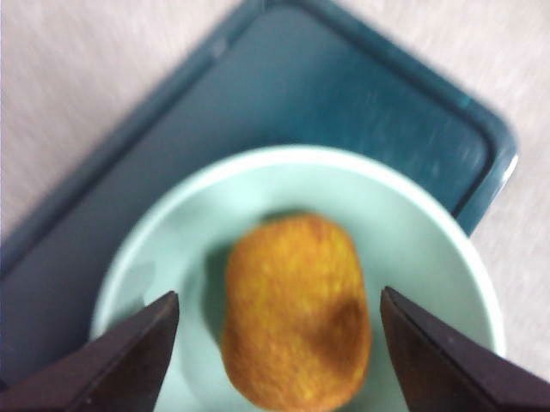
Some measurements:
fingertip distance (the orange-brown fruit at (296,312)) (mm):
9
